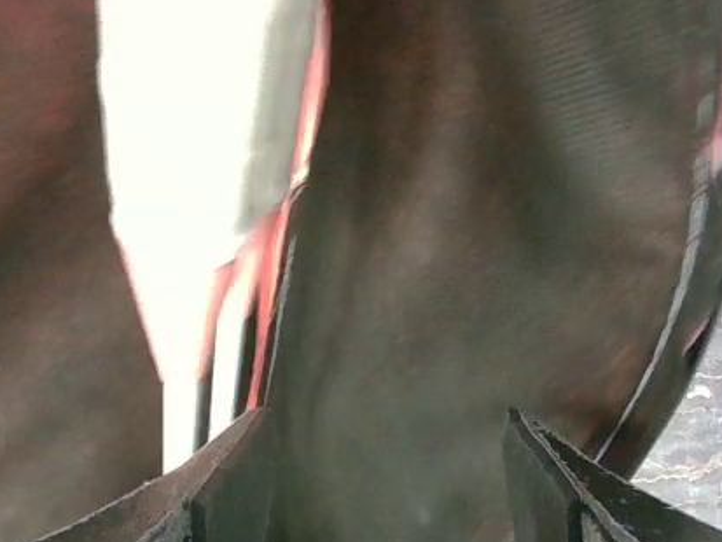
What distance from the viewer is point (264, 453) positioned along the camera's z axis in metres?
0.136

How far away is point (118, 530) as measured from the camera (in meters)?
0.083

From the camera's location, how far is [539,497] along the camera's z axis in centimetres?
10.8

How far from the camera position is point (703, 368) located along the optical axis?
13.21 inches

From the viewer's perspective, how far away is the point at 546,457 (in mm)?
109

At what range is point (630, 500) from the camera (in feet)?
0.294

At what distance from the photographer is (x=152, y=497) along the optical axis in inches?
3.76

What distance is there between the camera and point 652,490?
341 mm

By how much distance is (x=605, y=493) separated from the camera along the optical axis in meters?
0.092
